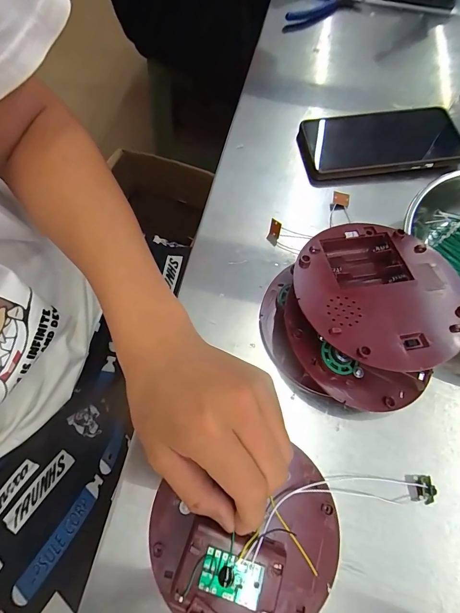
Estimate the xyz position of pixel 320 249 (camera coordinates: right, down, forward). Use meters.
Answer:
(0.068, -0.043, 0.251)

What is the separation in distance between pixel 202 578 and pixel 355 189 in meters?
0.358

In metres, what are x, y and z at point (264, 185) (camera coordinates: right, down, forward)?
(0.035, -0.123, 0.336)

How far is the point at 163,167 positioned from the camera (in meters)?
0.868

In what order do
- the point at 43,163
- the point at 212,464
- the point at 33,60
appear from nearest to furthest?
the point at 212,464
the point at 33,60
the point at 43,163

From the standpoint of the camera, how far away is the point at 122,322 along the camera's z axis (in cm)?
22.9

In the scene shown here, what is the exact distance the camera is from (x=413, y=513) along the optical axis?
22.8 centimetres

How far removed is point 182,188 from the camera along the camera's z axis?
0.904 metres

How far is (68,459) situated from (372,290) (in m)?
0.353

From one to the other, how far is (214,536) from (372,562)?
0.349ft

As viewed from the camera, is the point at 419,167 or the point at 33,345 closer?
the point at 33,345

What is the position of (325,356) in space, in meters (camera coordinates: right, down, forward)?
(0.066, 0.035, 0.228)

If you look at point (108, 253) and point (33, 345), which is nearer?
point (108, 253)

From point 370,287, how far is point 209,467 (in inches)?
6.33

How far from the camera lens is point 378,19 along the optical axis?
48.0 centimetres

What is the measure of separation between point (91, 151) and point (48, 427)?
299 millimetres

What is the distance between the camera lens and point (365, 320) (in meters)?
0.221

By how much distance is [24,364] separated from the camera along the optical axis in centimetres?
29.3

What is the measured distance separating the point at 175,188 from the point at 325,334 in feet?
2.661

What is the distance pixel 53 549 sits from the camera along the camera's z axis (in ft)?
0.998

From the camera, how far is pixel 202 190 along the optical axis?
2.879 feet

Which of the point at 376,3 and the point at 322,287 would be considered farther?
the point at 376,3

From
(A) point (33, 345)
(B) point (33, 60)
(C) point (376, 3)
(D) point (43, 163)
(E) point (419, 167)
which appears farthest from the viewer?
(C) point (376, 3)
